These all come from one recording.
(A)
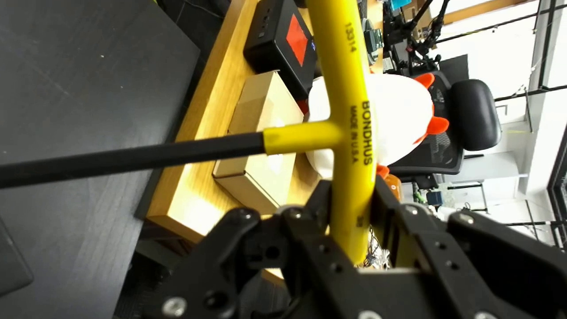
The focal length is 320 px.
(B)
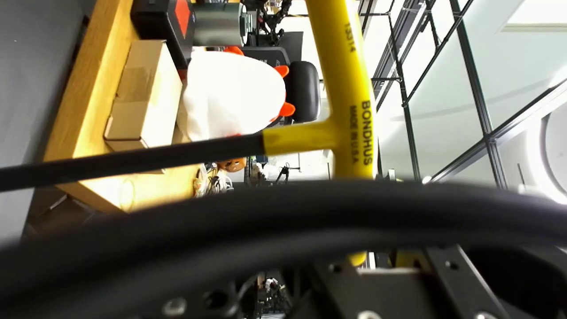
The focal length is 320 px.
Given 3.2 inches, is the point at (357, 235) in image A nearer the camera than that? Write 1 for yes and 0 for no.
0

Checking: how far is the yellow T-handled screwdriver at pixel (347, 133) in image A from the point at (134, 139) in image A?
distance from the yellow T-handled screwdriver at pixel (347, 133) in image A to the point at (134, 139) in image A is roughly 8.7 inches

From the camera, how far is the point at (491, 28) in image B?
The point at (491, 28) in image B is at a depth of 148.9 inches.

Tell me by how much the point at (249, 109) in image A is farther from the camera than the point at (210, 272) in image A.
Behind the point at (210, 272) in image A, at a greater camera distance, sits the point at (249, 109) in image A, by 11.8 inches.

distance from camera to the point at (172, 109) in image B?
By my estimate, the point at (172, 109) in image B is 18.9 inches from the camera.

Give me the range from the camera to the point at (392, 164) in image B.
From where the picture was taken, the point at (392, 164) in image B is about 226.1 inches away.

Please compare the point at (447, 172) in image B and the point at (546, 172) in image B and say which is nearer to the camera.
Of the point at (447, 172) in image B and the point at (546, 172) in image B, nearest the camera position is the point at (546, 172) in image B.

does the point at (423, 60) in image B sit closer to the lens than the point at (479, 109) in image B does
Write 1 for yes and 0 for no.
0

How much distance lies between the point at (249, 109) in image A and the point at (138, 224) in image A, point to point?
Going straight from the point at (249, 109) in image A to the point at (138, 224) in image A covers 7.2 inches.

